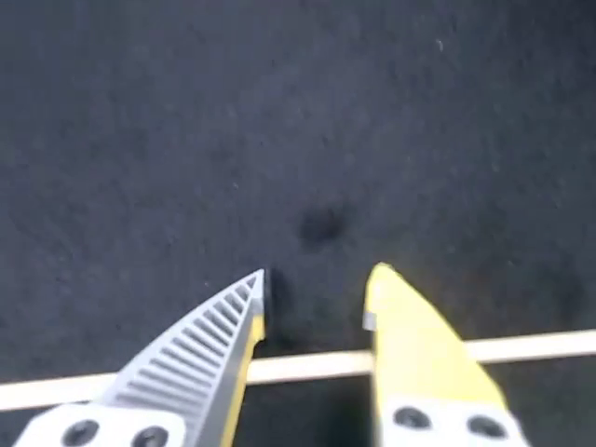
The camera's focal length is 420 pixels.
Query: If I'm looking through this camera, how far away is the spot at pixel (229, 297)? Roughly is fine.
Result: 12 cm
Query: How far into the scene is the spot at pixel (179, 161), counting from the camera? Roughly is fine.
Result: 15 cm
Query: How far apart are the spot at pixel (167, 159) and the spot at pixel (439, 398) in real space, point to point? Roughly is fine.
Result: 11 cm
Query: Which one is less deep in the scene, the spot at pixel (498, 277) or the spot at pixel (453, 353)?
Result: The spot at pixel (453, 353)
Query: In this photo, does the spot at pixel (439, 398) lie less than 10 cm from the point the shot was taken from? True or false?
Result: True
